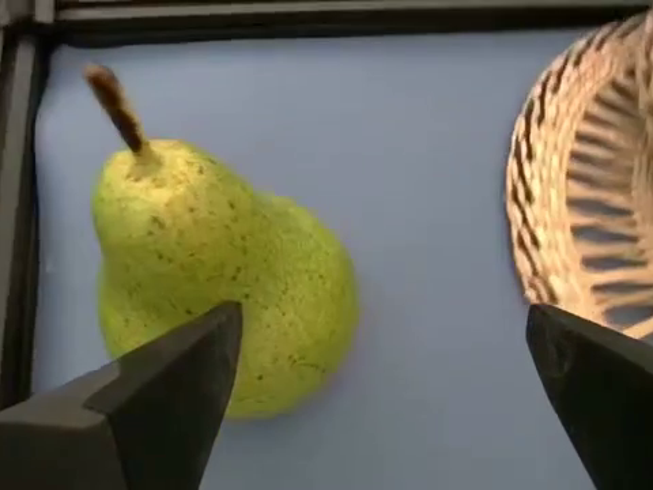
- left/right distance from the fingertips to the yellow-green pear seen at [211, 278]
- left: 4.5cm
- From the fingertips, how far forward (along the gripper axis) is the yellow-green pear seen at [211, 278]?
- 0.9cm
